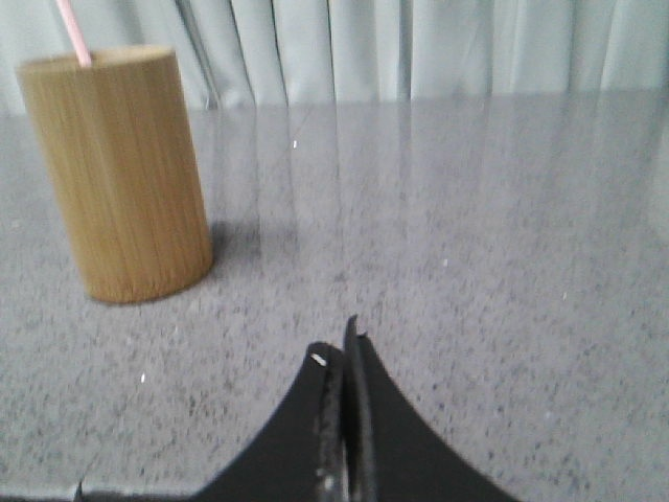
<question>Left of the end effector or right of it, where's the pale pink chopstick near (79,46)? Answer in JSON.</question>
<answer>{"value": "left"}</answer>
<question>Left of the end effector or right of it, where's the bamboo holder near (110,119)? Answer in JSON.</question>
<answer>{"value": "left"}</answer>
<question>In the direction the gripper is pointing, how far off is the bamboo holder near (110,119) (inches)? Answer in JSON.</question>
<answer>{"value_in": 6.4}</answer>
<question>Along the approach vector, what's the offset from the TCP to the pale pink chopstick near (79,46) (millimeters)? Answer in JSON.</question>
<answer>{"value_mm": 221}</answer>
